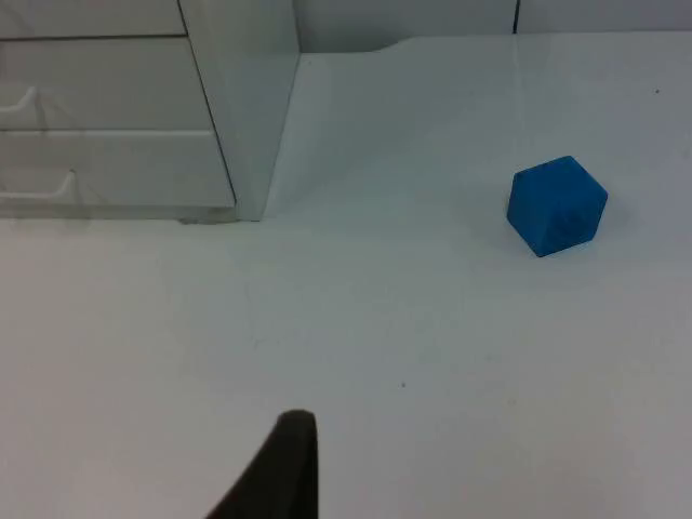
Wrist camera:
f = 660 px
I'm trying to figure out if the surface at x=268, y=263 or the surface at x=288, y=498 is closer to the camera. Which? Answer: The surface at x=288, y=498.
